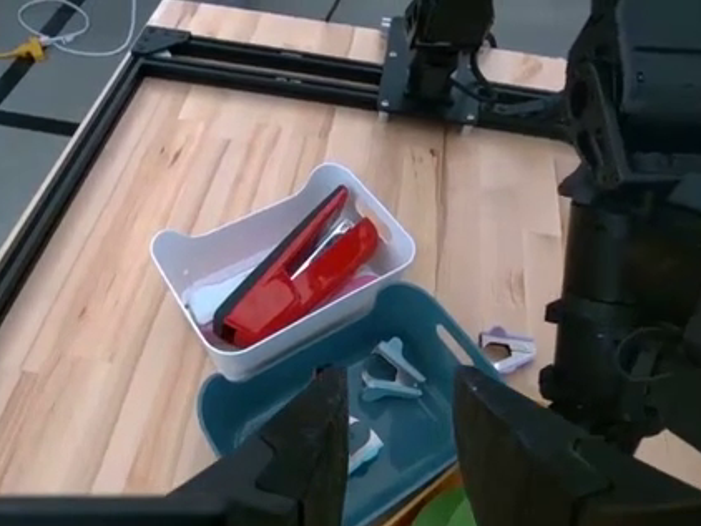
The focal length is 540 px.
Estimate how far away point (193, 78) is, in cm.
68.8
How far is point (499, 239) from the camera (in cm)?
58.9
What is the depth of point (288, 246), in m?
0.453
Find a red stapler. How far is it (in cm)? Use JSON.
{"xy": [281, 289], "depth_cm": 43.3}
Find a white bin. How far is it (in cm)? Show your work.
Pixel: (205, 259)
Endpoints: (184, 316), (382, 207)
Size in the image = √((382 - 184)² + (316 - 207)²) = 226 px
True size ≈ 20.1 cm
Distance = focal length · true size / size in the image = 540 · 20.1 / 226 = 48.0 cm
